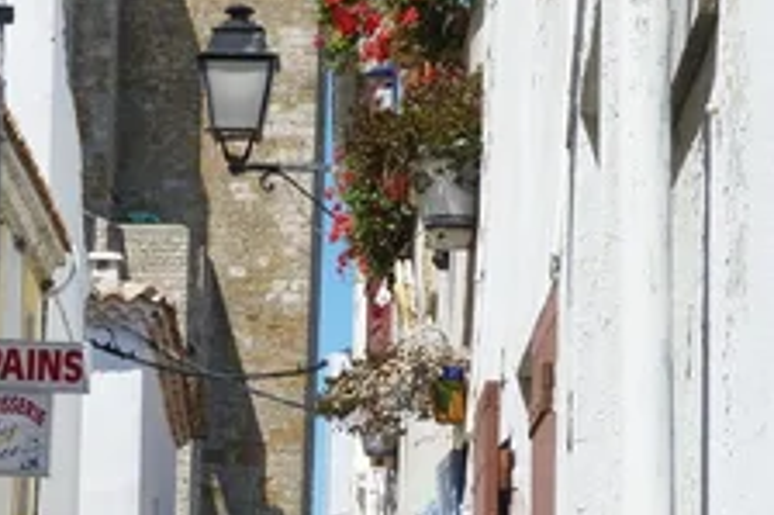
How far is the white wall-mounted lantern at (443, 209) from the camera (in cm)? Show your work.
Opposite edges: (445, 165), (445, 253)
True span ≈ 27.0 cm
Span in pixels = 253 - 165 = 88 px
Focal length ≈ 3470 px
Depth = focal length * true span / span in pixels = 3470 * 27.0 / 88 = 1064.7 cm
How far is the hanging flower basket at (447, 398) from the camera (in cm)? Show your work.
Opposite edges: (450, 362), (450, 426)
True span ≈ 20.4 cm
Span in pixels = 426 - 362 = 64 px
Depth = focal length * true span / span in pixels = 3470 * 20.4 / 64 = 1106.1 cm
